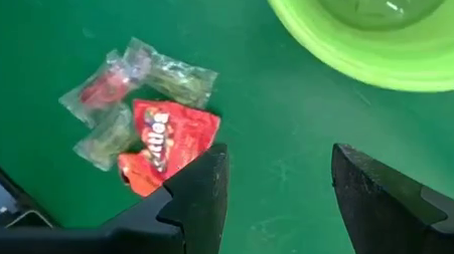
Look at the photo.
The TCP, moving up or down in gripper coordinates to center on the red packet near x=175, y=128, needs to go 2.3 inches down.
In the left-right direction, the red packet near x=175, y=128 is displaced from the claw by 3.2 inches to the left.
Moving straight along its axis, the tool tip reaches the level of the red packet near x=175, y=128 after 6.2 inches.
